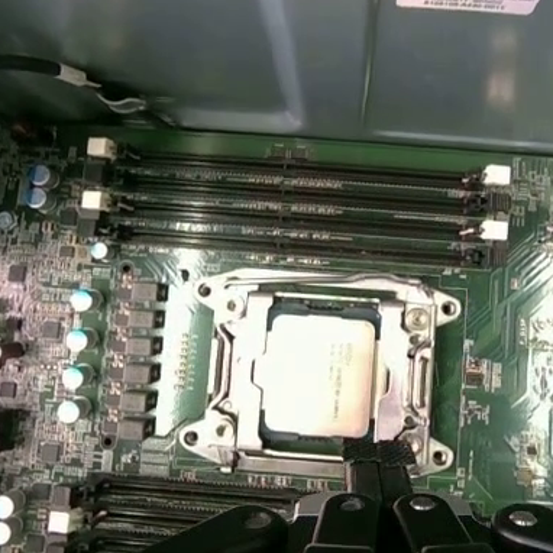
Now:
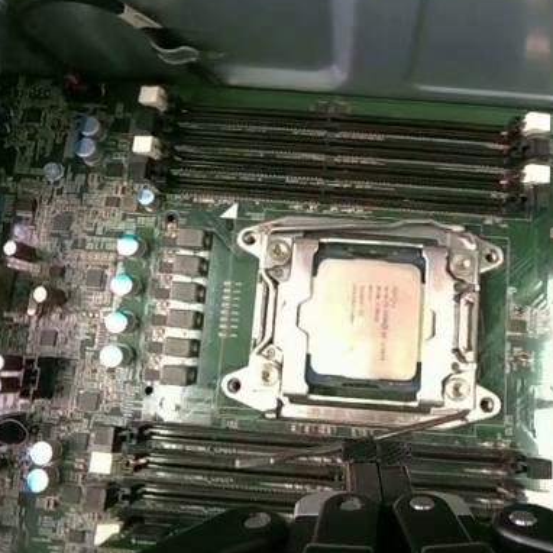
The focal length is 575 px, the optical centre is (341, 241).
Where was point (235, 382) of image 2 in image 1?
[192, 435]
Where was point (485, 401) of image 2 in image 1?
[439, 454]
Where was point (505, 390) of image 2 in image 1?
[459, 443]
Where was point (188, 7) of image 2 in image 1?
[128, 68]
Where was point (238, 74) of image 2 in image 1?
[191, 116]
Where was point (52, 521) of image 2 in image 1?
out of view
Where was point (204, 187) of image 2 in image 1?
[159, 237]
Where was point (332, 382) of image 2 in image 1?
[286, 437]
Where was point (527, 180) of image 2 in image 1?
[485, 236]
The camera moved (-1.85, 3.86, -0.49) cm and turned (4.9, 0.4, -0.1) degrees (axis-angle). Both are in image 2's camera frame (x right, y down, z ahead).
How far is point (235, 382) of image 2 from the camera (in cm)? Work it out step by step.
Same point in image 1: (192, 435)
Lens distortion: small
Without the rotation = (192, 435) rotated by (-4.9, -0.4, 0.1) degrees = (182, 492)
Shift in y = 492 - 382 = 110 px
Pixels from centre = 492 - 241 = 251 px
Depth = (focal length × move down - pixels from centre × move ahead) / shift = (575 × 3.86 - 251 × (-0.49)) / 110 = (2219.5 - (-122.99)) / 110 = 2342.49 / 110 = 21.3 cm
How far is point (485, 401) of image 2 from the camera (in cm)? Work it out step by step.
Same point in image 1: (439, 454)
Lens distortion: small
Without the rotation = (439, 454) rotated by (-4.9, -0.4, 0.1) degrees = (438, 512)
Shift in y = 512 - 401 = 111 px
Pixels from centre = 512 - 241 = 271 px
Depth = (focal length × move down - pixels from centre × move ahead) / shift = (575 × 3.86 - 271 × (-0.49)) / 111 = (2219.5 - (-132.79)) / 111 = 2352.29 / 111 = 21.2 cm
